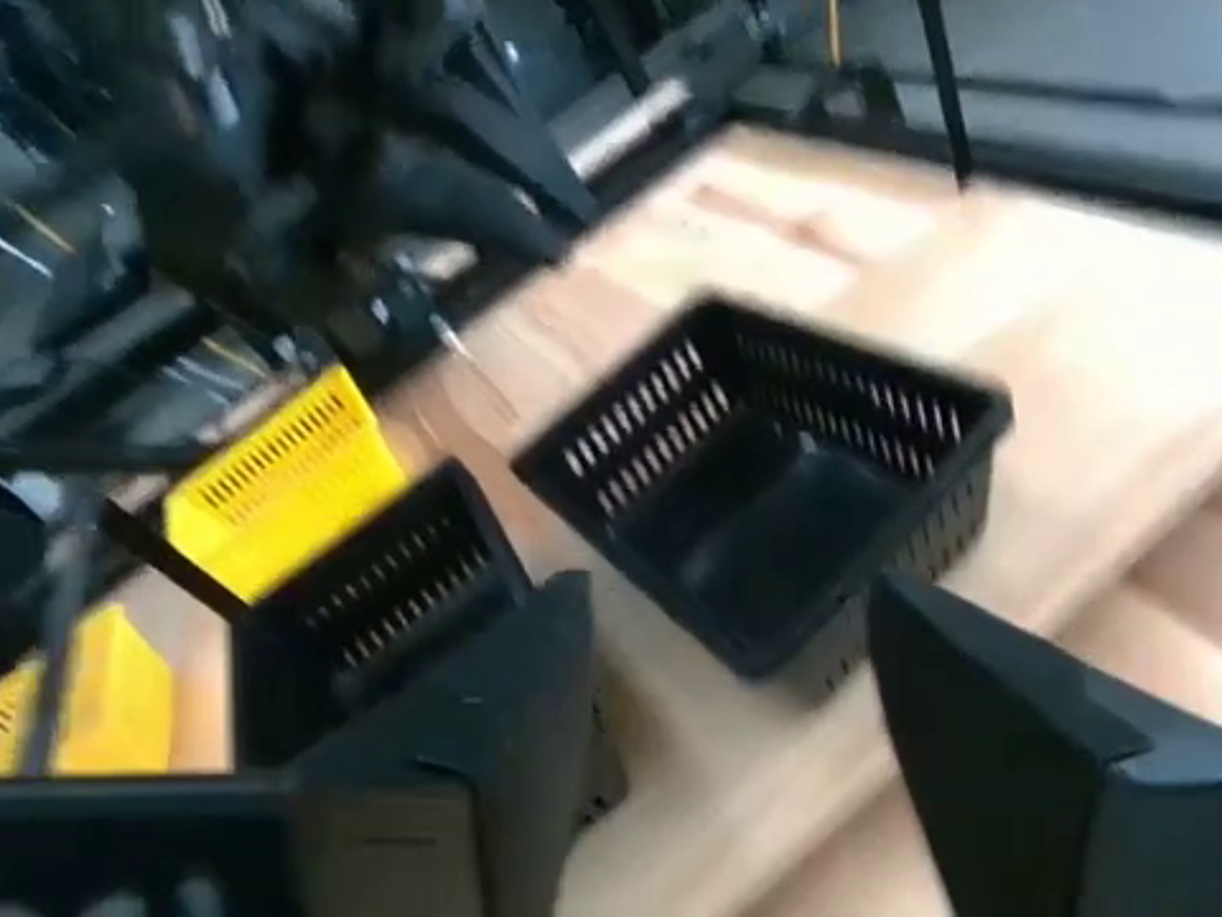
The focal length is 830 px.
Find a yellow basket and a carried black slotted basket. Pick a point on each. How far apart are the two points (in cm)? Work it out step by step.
Yellow basket: at (118, 701), depth ≈ 45.9 cm
Carried black slotted basket: at (418, 582), depth ≈ 35.5 cm
Gap in the image plane ≈ 21.7 cm
Depth gap = 45.9 − 35.5 = 10.4 cm
Straight-line distance = √(gap in the image plane² + depth gap²) = √(21.7² + 10.4²) = 24.1 cm
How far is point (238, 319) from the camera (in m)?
1.01
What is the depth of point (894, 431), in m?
0.30
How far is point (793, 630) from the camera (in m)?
0.24
